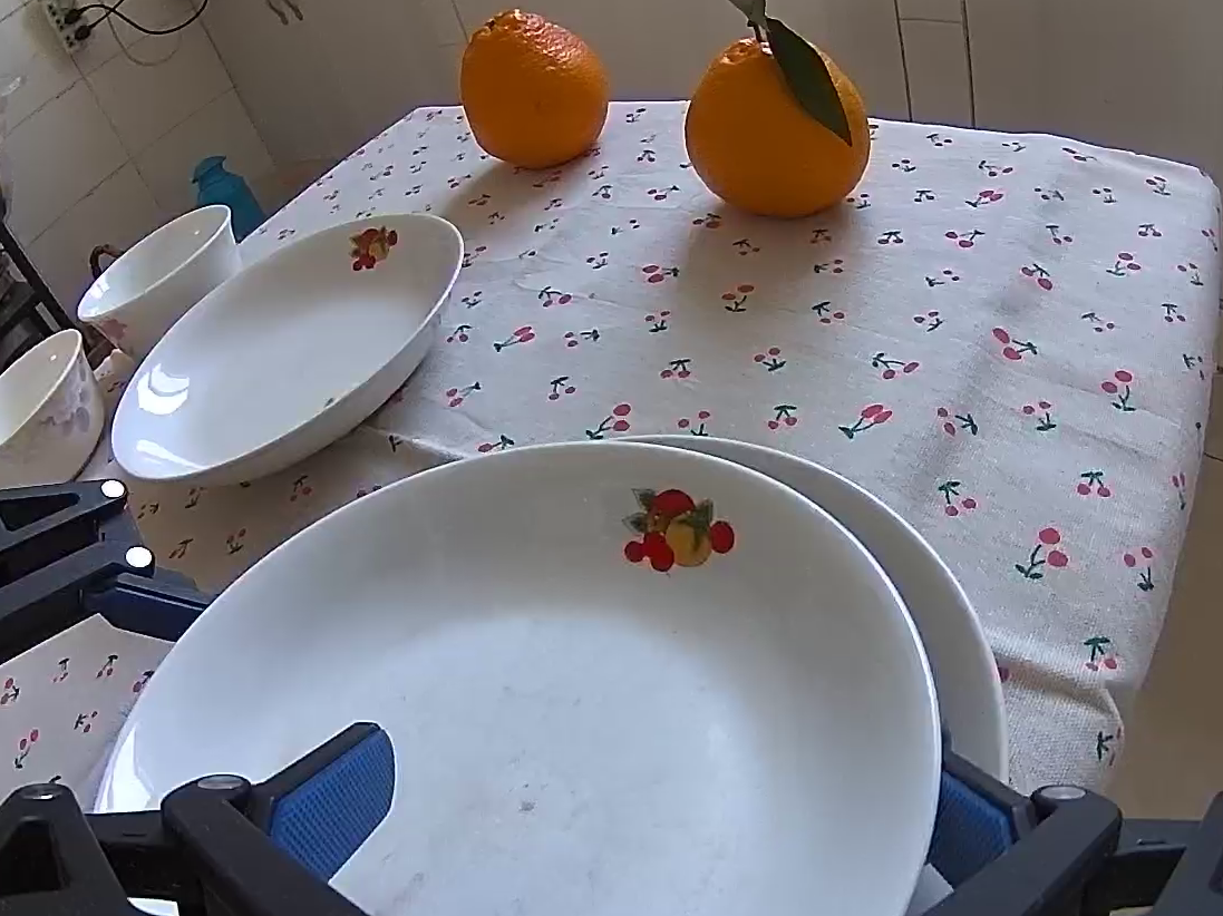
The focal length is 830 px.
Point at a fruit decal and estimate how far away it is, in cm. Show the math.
Pixel: (680, 529)
Endpoints: (680, 490), (680, 565)
Apparent size = 565 − 490 = 75 px
Real size ≈ 1.6 cm
Distance = focal length × real size / apparent size = 830 × 1.6 / 75 = 17.7 cm
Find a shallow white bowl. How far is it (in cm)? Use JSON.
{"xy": [686, 766], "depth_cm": 15.9}
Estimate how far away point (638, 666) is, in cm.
17.6
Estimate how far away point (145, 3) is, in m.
1.325
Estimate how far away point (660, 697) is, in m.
0.170
